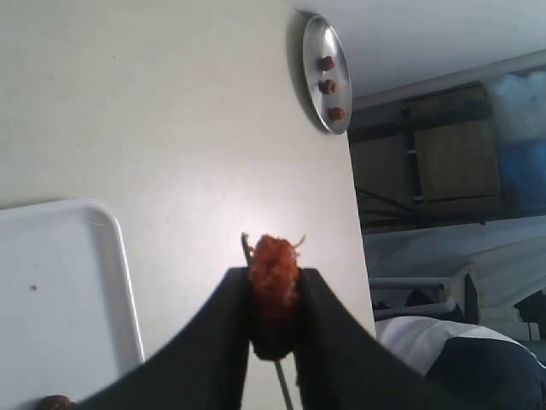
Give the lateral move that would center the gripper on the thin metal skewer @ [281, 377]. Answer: Right 11 mm.
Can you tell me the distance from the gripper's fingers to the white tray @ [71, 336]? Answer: 239 mm.
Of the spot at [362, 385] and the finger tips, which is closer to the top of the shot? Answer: The finger tips.
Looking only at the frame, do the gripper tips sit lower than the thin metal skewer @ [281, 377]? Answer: No.
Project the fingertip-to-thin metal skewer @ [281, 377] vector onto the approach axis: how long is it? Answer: 300 mm.
